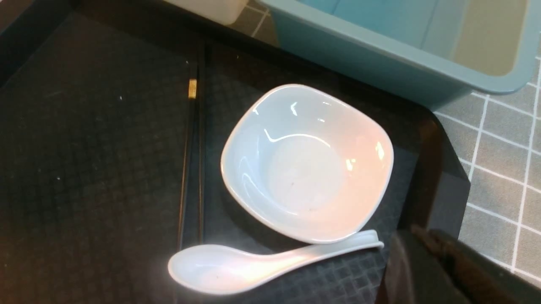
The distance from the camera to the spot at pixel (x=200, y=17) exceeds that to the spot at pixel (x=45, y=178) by 73 mm.
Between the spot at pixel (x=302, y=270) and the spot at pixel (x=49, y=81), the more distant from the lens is the spot at pixel (x=49, y=81).
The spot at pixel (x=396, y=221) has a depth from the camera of 322 mm.
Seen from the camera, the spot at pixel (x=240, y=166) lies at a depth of 305 mm.
